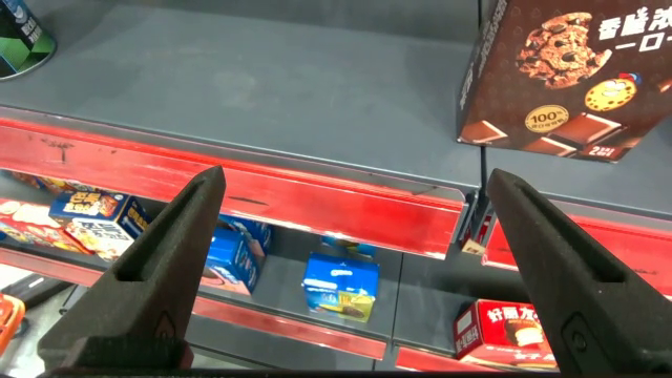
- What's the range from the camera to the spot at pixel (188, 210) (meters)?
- Approx. 0.096 m
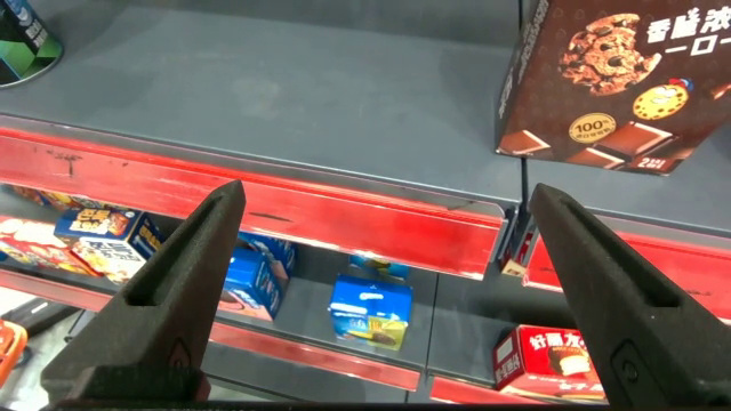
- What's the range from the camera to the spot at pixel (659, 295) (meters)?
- Approx. 0.080 m
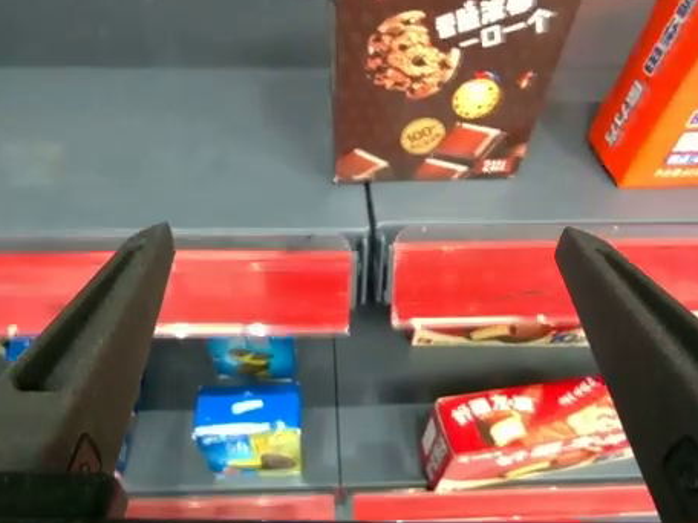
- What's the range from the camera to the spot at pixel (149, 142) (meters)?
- Approx. 0.255 m
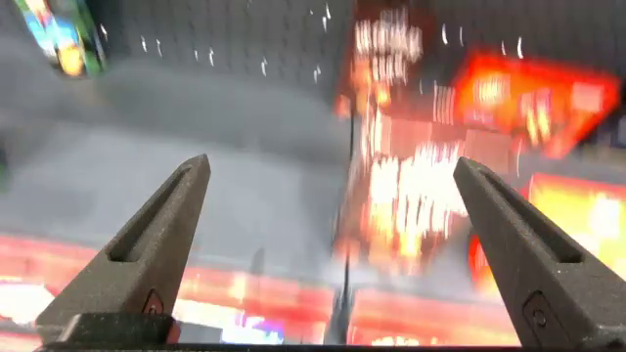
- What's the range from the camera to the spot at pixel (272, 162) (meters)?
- Approx. 0.347 m
